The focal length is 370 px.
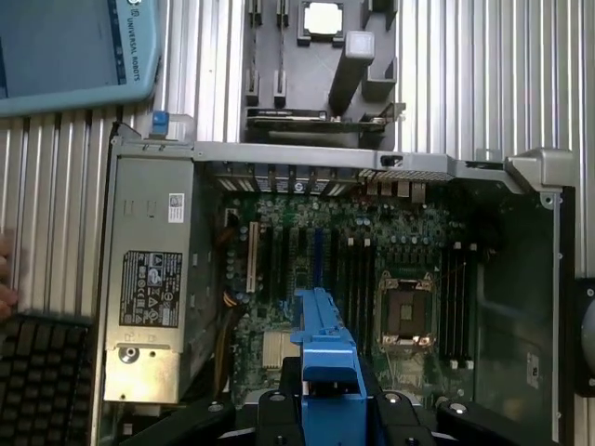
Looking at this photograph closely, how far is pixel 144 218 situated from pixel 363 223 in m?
0.264

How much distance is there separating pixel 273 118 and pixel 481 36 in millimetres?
334

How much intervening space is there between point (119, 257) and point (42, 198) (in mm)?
257

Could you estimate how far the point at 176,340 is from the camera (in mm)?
312

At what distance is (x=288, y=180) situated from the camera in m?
0.377

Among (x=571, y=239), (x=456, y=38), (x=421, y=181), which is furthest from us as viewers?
(x=456, y=38)

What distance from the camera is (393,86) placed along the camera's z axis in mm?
465

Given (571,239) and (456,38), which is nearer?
(571,239)

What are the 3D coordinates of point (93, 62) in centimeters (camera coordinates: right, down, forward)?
(-25.6, -20.8, 45.6)

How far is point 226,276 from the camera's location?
0.455 metres

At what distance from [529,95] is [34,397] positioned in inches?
29.54

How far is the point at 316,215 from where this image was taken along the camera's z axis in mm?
468

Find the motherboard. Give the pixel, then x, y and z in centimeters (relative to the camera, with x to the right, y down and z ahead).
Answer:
(372, 269), at (9.6, 5.4, 46.4)

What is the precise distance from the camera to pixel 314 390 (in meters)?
0.107

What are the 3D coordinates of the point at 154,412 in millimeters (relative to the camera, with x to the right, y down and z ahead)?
(-145, 189, 371)

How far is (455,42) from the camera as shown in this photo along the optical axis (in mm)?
506

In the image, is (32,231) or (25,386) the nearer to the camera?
(25,386)

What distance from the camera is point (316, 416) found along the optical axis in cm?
10.0
